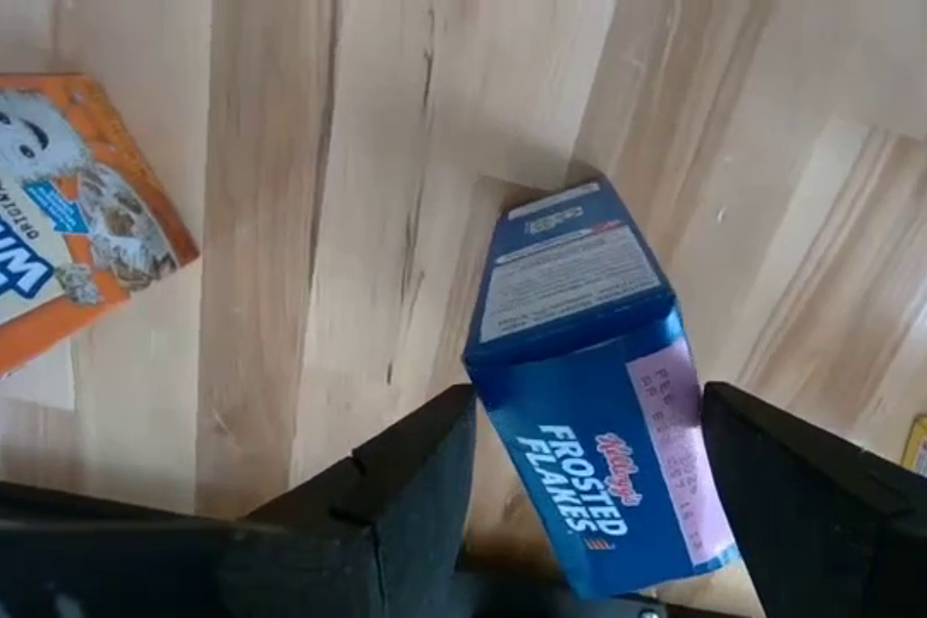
Query: Based on the hand-eye camera, up or down to aim at the blue box at (577, 309)?
Result: up
